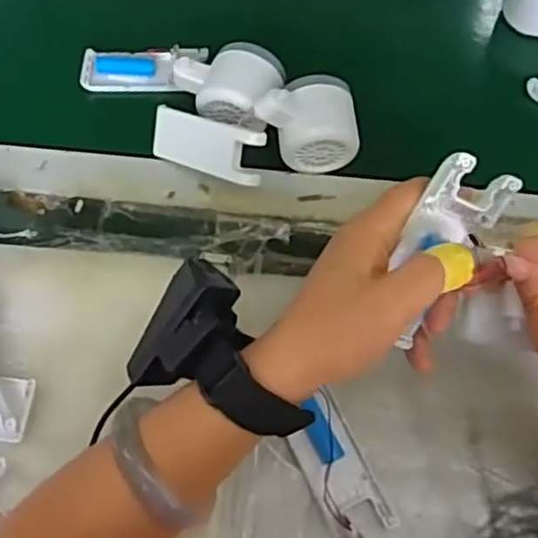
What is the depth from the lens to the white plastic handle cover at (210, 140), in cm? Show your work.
Opposite edges: (156, 114), (265, 144)
Real size across the line of sight: about 8.4 cm
Apparent size = sqrt((265 - 156)^2 + (144 - 114)^2) = 113 px
Focal length: about 680 px
Distance from the camera = focal length * real size / apparent size = 680 * 8.4 / 113 = 50.5 cm
